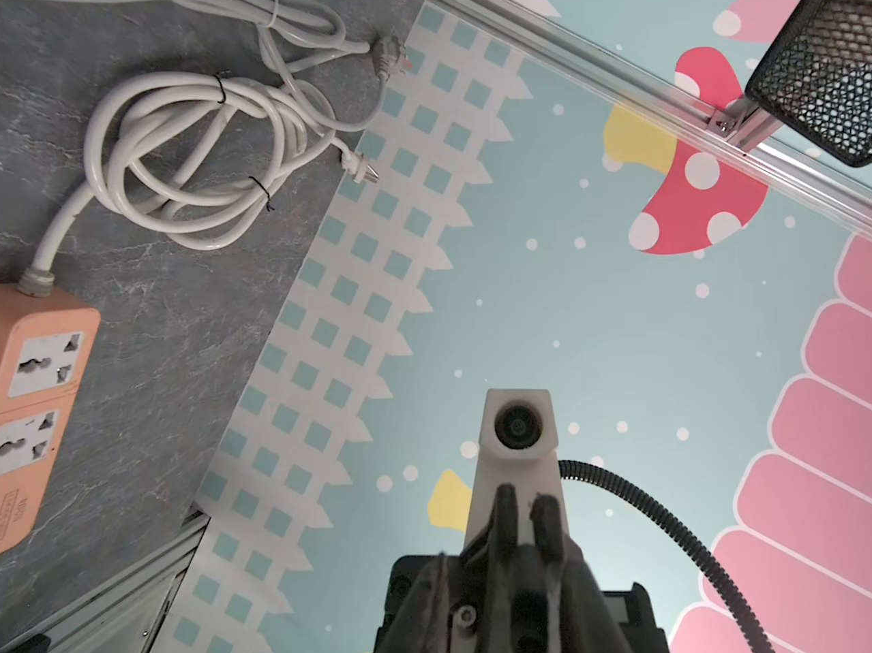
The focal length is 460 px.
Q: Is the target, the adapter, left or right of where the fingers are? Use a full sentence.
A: Measured against the claw, the adapter lies left.
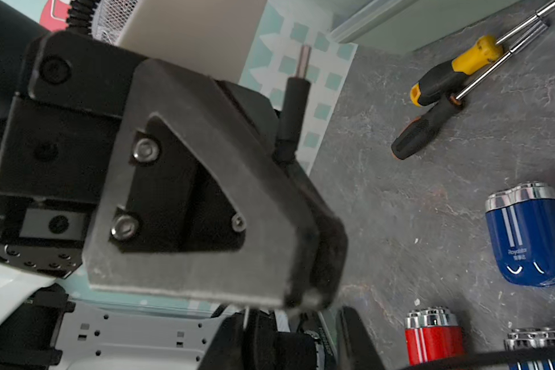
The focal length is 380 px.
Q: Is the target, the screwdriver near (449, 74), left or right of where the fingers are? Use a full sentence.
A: Measured against the claw, the screwdriver near (449, 74) lies right.
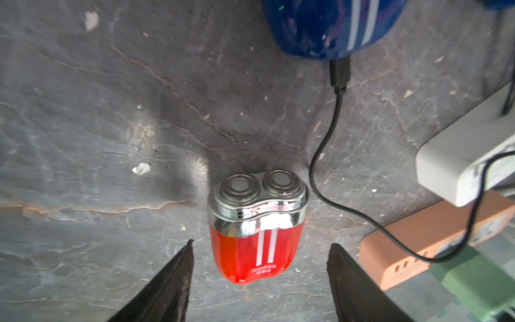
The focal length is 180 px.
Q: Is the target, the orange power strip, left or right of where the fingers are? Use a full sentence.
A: Measured against the claw, the orange power strip lies right.
